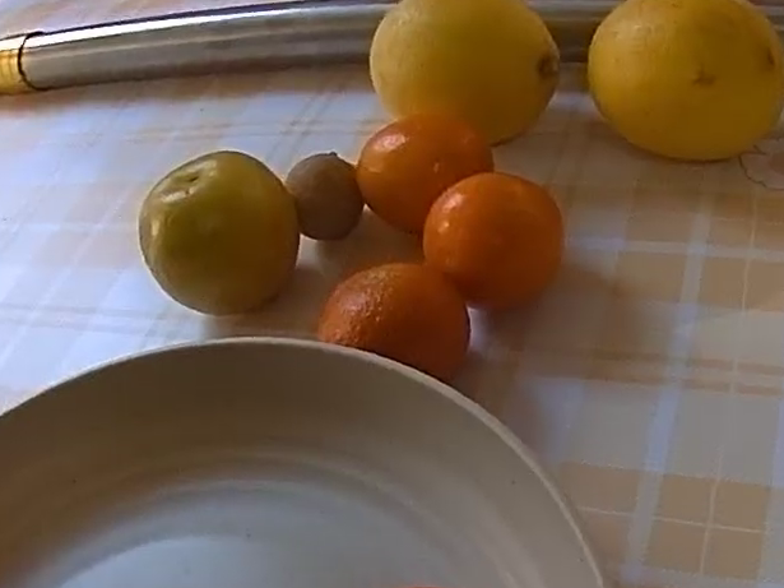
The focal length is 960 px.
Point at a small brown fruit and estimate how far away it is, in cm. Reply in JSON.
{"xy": [326, 197], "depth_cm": 27.8}
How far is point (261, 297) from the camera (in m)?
0.270
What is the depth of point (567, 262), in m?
0.264
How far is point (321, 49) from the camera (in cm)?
35.7
